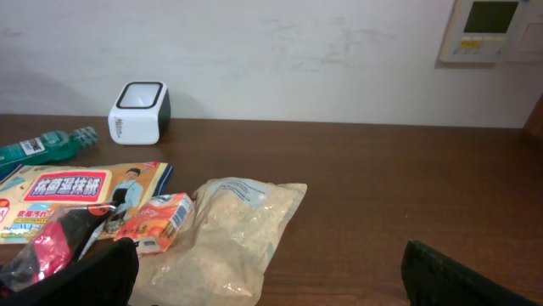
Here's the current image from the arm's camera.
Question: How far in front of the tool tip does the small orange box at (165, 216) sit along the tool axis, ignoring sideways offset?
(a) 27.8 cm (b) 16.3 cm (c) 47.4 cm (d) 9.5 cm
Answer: b

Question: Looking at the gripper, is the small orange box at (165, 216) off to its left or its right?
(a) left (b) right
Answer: a

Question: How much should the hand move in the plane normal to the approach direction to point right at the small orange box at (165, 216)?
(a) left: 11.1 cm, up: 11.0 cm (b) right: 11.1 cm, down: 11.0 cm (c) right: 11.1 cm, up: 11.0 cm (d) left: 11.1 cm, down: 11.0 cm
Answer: d

